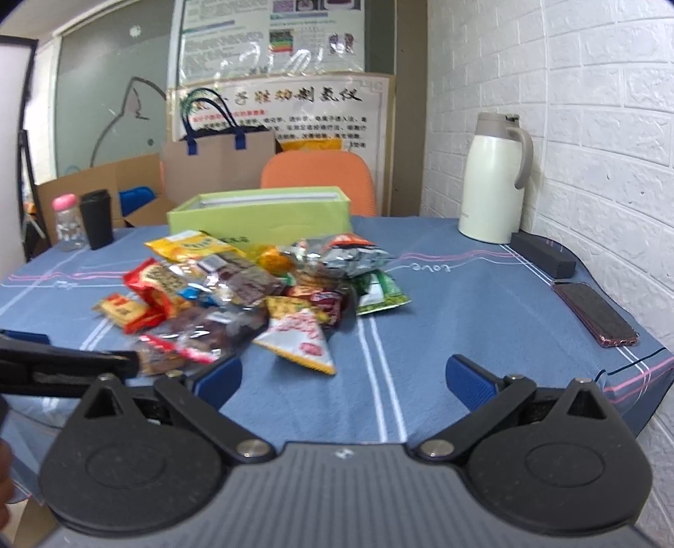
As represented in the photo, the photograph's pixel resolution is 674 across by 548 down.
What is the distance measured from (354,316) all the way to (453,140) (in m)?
0.86

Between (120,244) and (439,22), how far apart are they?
1276mm

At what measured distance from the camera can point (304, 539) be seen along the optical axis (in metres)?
0.03

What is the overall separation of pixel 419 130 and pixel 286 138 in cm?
55.6

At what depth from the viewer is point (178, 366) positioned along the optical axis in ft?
0.79

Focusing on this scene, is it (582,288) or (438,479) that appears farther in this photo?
(582,288)

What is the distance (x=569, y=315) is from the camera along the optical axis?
325 mm

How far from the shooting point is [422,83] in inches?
43.09

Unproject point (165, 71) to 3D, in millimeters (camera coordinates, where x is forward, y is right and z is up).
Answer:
(988, -821, 936)

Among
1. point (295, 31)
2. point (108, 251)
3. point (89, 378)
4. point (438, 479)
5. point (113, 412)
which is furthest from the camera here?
point (295, 31)

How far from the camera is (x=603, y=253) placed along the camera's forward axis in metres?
0.38

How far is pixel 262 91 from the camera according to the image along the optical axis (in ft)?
3.54

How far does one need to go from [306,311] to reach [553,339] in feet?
0.86

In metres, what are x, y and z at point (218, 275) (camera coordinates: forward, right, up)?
(0.288, -0.127, 0.004)

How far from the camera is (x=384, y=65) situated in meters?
1.06

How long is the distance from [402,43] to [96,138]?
1.51 m

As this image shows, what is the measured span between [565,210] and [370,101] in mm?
949

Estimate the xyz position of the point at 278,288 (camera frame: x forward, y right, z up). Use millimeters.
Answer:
(329, -75, -8)

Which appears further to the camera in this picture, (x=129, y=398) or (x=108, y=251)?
(x=108, y=251)

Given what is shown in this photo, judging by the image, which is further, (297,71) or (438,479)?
(297,71)

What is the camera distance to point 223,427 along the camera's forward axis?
61 millimetres

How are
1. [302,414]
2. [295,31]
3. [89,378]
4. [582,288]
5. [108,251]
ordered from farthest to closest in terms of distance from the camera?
[295,31] > [108,251] > [582,288] > [302,414] > [89,378]

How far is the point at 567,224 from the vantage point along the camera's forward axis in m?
0.46
